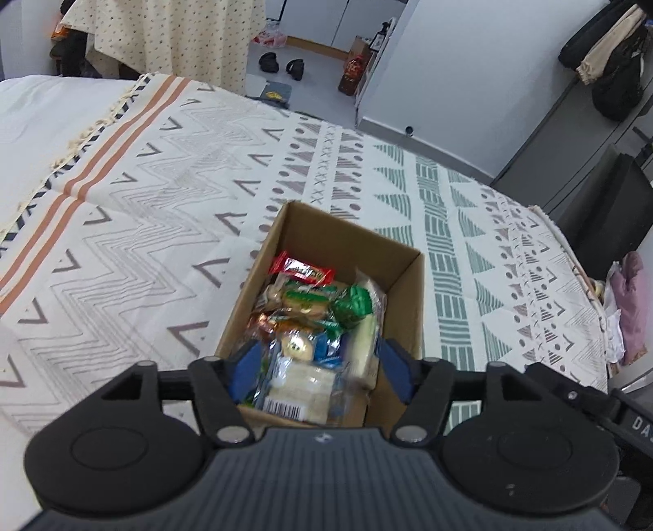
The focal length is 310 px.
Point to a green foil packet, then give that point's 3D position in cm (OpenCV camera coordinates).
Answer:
(353, 308), at (2.8, 3.3, 27.1)

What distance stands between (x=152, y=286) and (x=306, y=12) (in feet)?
8.423

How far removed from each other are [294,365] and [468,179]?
0.607 m

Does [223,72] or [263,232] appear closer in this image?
[263,232]

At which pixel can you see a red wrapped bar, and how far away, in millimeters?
(304, 269), 333 millimeters

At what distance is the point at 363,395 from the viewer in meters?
0.286

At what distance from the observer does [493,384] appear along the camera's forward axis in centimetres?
7.7

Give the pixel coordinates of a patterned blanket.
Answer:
[122,228]

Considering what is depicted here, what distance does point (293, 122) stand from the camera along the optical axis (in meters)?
0.548

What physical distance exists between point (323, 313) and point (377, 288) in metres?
0.072

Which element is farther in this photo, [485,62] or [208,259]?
[485,62]

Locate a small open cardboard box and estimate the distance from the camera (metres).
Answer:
(401, 286), 0.318 metres

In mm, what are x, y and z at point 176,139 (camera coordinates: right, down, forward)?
(-250, -227, 441)

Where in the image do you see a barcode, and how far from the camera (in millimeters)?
[283, 409], 218 millimeters

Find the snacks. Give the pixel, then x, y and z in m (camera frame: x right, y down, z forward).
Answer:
[310,322], at (-0.011, 0.047, 0.278)

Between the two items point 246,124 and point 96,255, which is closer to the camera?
point 96,255

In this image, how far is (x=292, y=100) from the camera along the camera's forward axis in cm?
146.0

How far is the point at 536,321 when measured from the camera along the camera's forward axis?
0.452m

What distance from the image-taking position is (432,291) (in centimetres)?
41.4

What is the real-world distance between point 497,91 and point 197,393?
1.692 metres

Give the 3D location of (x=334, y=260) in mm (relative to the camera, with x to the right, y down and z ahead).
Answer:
(14, -12, 335)

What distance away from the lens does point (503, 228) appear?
22.28 inches

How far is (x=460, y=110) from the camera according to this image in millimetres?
1294
